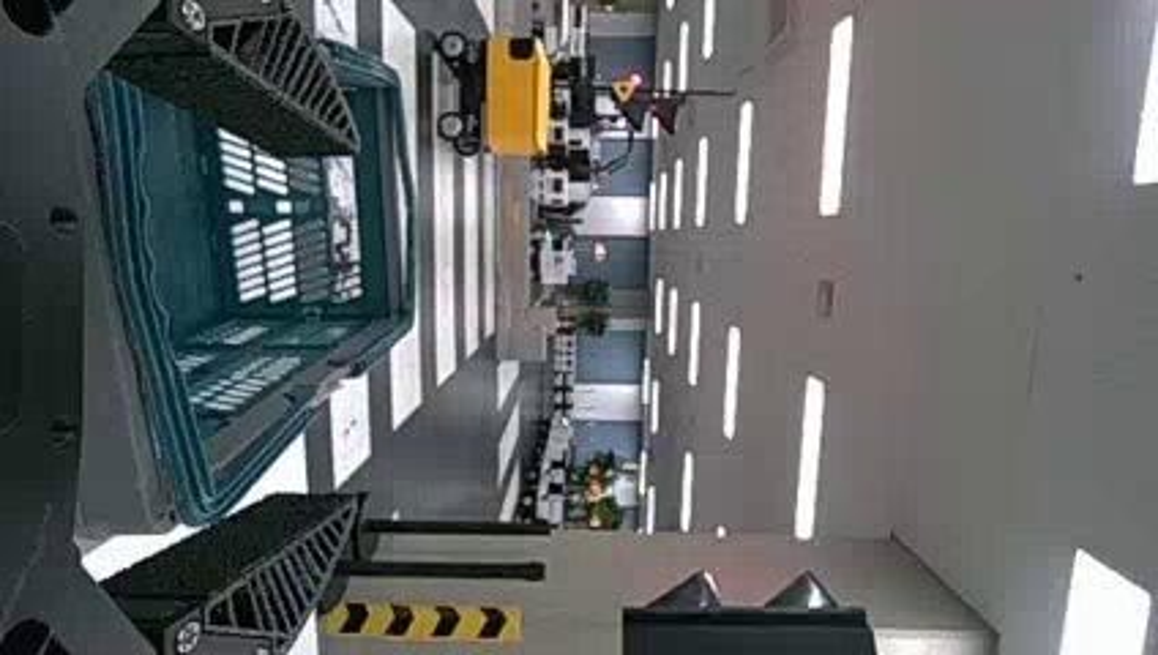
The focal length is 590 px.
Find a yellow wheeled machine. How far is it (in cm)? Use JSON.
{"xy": [501, 66], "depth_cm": 388.7}
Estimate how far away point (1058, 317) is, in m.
2.064
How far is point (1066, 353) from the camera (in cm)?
202.5
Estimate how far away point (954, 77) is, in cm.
269.7
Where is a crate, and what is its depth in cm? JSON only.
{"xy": [247, 249], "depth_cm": 46.9}
